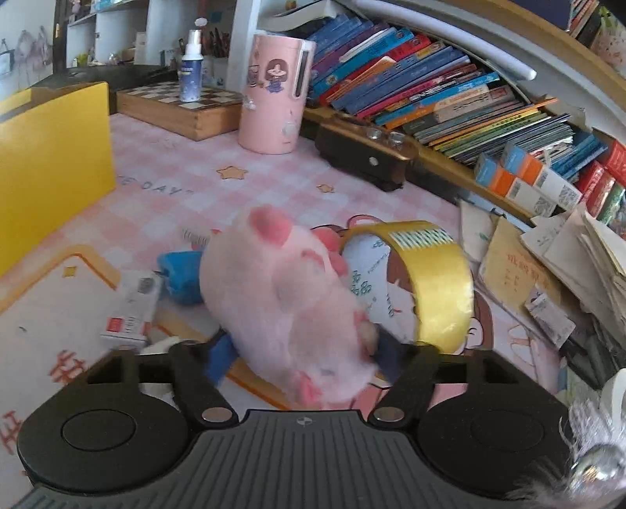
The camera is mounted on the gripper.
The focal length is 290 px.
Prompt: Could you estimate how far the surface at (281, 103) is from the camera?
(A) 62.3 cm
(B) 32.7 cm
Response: (B)

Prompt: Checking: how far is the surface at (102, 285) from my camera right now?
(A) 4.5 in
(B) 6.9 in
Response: (B)

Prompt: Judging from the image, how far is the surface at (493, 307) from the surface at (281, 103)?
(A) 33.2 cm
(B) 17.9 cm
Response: (A)

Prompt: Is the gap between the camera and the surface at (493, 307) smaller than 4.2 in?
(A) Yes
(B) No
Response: (B)

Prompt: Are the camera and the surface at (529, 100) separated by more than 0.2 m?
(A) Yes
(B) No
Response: (A)

